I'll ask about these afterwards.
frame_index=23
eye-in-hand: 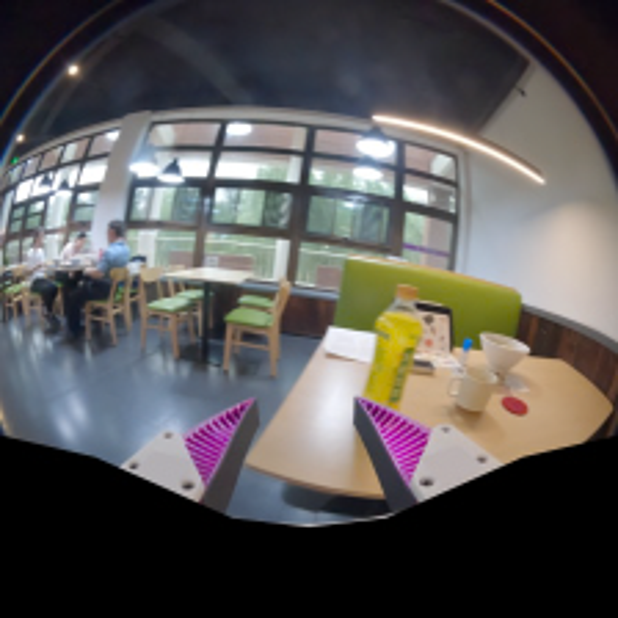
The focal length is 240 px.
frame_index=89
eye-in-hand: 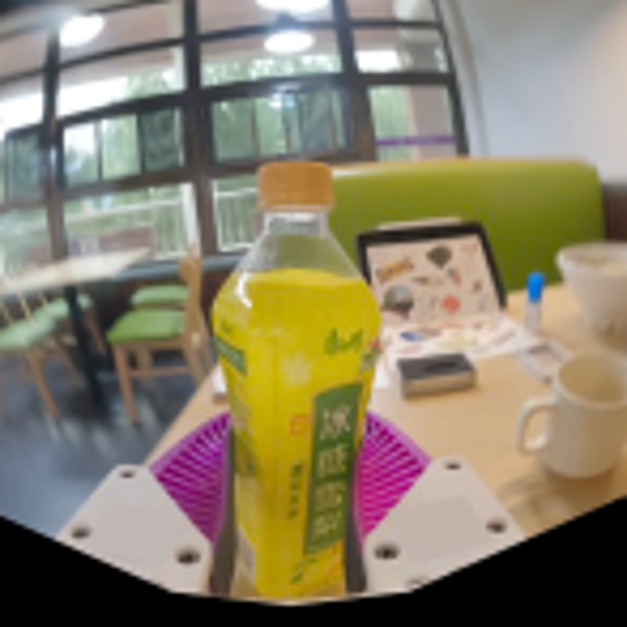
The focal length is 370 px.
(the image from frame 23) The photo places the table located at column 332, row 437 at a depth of 0.31m.
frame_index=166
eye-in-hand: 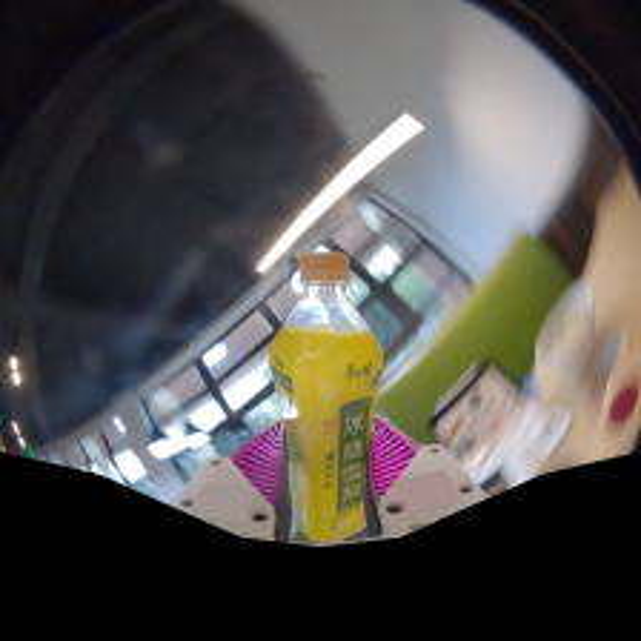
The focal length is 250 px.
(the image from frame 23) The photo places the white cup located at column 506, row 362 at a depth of 0.52m.
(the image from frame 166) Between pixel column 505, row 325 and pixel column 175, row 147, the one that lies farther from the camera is pixel column 175, row 147.
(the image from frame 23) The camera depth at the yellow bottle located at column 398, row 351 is 0.35m.
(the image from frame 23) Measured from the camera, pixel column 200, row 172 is 2.81m away.
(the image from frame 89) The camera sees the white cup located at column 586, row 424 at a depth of 0.19m.
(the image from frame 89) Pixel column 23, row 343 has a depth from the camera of 1.48m.
